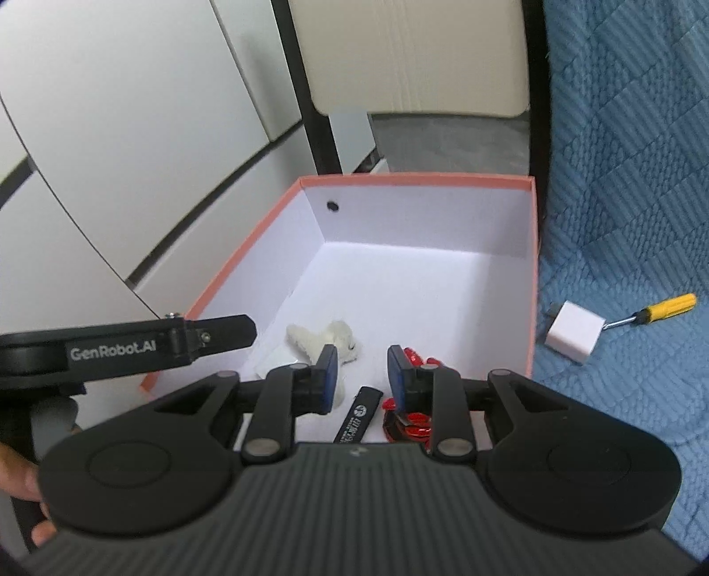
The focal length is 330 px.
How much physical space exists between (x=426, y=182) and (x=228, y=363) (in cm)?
31.8

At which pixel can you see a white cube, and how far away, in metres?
(574, 330), 0.279 metres

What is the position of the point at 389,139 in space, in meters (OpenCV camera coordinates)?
(0.162, -0.720, 1.656)

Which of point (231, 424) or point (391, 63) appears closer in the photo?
point (231, 424)

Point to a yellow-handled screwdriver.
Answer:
(655,310)

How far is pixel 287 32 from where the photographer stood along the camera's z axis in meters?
0.367

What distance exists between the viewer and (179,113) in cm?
40.0

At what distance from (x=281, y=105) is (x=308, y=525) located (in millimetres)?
656

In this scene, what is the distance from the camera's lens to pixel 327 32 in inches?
13.63

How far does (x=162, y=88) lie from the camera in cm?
36.0

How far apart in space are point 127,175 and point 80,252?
0.407 ft

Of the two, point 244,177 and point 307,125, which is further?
point 244,177

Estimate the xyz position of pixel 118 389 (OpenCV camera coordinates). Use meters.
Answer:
(-0.351, 0.168, 0.365)

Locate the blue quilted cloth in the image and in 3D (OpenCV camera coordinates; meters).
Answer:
[621,177], at (0.281, -0.104, 0.260)

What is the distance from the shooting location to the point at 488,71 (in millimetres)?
283

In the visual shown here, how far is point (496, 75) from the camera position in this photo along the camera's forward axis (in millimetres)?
280

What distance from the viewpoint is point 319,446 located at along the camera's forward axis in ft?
0.189

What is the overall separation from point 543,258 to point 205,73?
0.564 meters

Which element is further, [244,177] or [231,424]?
[244,177]

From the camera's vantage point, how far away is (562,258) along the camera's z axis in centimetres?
35.5
